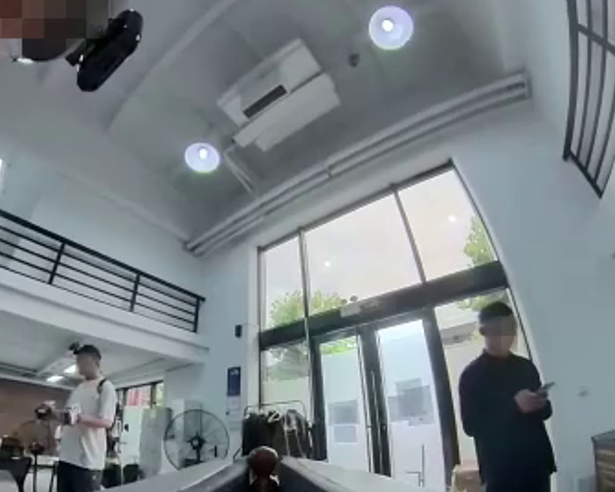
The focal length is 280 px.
The estimated depth of the spot at pixel x=511, y=252 from the camera is 2.66m.
Seen from the camera, the spot at pixel x=151, y=206 lies at a depth of 4.55m.
From the lens, the spot at pixel x=24, y=366 is about 4.21m away.
Seen from the camera, of the spot at pixel x=347, y=458 and the spot at pixel x=201, y=346 the further one is the spot at pixel x=201, y=346.
Measured in 3D, the distance from the spot at pixel x=171, y=263 to the spot at pixel x=274, y=246 is 1.83m.
The spot at pixel x=171, y=263 is at a depth of 4.53m.
The depth of the spot at pixel x=274, y=246 is 4.85m.
